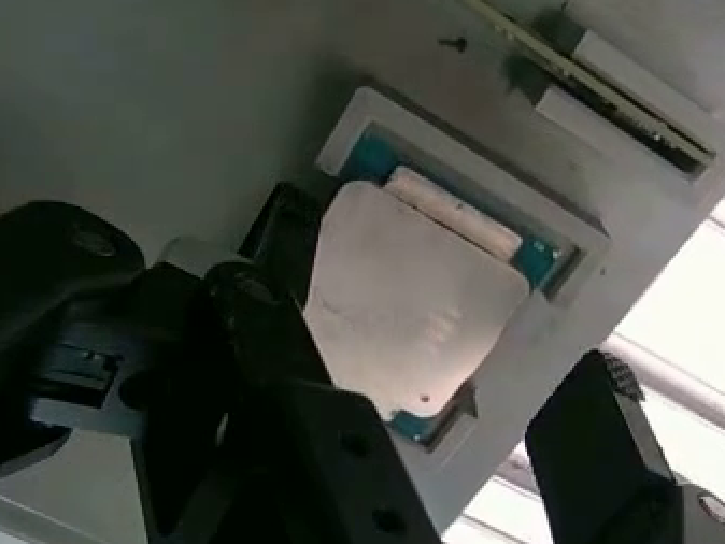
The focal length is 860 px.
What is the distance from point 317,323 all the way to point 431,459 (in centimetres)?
4.2

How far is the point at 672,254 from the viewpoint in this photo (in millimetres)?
178

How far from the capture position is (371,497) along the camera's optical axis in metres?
0.081

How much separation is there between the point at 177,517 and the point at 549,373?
10.8 centimetres

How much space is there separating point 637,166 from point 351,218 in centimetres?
5.2

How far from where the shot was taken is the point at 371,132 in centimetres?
15.9

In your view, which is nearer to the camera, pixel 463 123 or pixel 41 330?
pixel 41 330

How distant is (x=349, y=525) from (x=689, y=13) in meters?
0.126

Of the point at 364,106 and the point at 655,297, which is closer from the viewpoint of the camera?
the point at 364,106

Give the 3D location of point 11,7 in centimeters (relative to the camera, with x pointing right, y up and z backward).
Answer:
(-6.5, 4.9, -16.5)

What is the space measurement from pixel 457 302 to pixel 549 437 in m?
0.033

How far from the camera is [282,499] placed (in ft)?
0.279

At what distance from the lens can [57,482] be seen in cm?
20.6

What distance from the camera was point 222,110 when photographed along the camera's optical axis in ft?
0.558

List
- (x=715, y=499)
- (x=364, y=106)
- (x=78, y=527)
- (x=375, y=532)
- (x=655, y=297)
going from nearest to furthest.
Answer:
(x=375, y=532), (x=715, y=499), (x=364, y=106), (x=655, y=297), (x=78, y=527)

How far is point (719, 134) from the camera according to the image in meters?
0.145

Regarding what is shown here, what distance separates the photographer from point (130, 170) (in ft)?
0.576

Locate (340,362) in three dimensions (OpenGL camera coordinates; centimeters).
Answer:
(-0.4, -1.9, -17.4)

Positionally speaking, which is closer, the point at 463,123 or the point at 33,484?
the point at 463,123

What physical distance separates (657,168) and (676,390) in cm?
7.3

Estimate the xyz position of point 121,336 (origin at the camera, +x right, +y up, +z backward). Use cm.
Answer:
(-2.9, -0.8, -10.4)

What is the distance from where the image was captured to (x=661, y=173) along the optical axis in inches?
5.81

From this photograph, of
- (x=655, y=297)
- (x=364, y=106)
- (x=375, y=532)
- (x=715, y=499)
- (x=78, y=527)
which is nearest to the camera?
(x=375, y=532)
